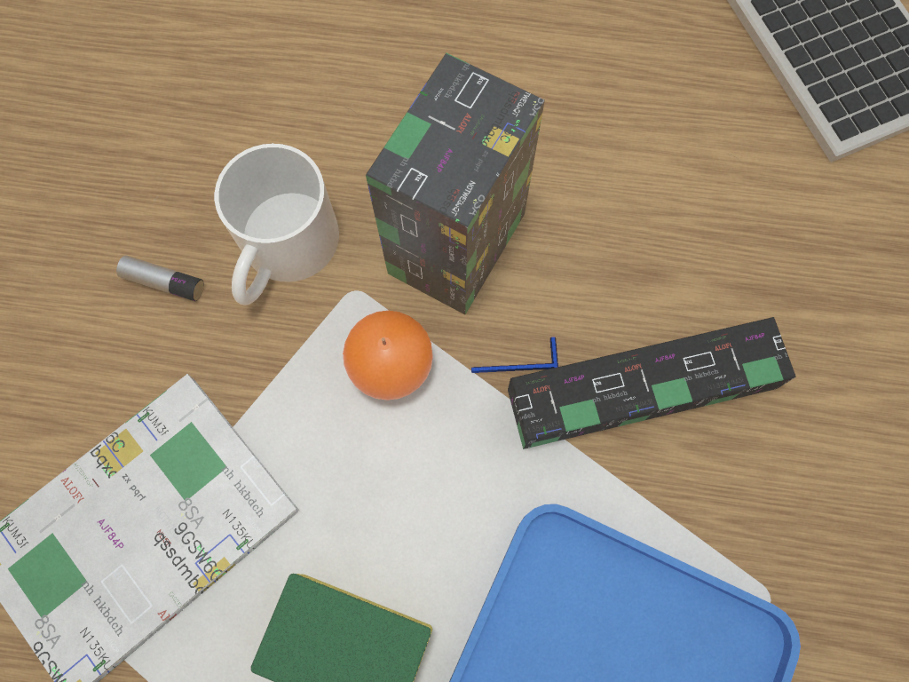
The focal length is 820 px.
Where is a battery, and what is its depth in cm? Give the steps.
Location: (160, 278)
Edges: (118, 264), (202, 291)
Apparent size = √((202 − 118)² + (291 − 264)²) = 88 px
Real size ≈ 6.8 cm
Distance from the camera = focal length × real size ÷ apparent size = 820 × 6.8 ÷ 88 = 63.4 cm
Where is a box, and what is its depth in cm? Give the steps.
Location: (649, 382)
Edges: (514, 414), (786, 349)
Apparent size = √((786 − 514)² + (414 − 349)²) = 280 px
Real size ≈ 20.3 cm
Distance from the camera = focal length × real size ÷ apparent size = 820 × 20.3 ÷ 280 = 59.5 cm
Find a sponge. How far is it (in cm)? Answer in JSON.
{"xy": [337, 638], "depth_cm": 53.6}
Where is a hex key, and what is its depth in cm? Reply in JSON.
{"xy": [523, 366], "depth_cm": 62.6}
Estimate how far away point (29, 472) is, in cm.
60.9
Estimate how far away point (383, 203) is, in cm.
52.2
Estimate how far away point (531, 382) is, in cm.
58.7
